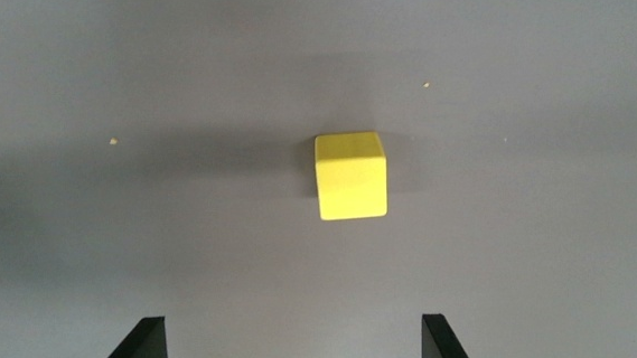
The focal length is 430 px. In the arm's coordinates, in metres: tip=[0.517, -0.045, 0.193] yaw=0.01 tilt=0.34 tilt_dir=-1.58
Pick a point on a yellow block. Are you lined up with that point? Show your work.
Yellow block: at (350, 163)
Going straight down, the gripper lands at: (307, 131)
Gap right in the image ≈ 0.031 m
Gap up in the image ≈ -0.005 m
Image right, in the arm's axes = (cos(yaw), sin(yaw)) = (cos(0.01), sin(0.01)) = (1.000, 0.010)
Image up, in the arm's axes = (-sin(yaw), cos(yaw)) = (-0.010, 1.000)
Move = gap right × image right + gap up × image up = 0.031 × (1.000, 0.010) + (-0.005) × (-0.010, 1.000) = (0.031, -0.005) m
Target = tip + move = (0.517, -0.045) + (0.031, -0.005) = (0.548, -0.050) m
Length of the move = √(0.031² + (-0.005)²) = 0.031 m
Lined up (within 0.02 m)? 0.031 ≥ 0.02, so no
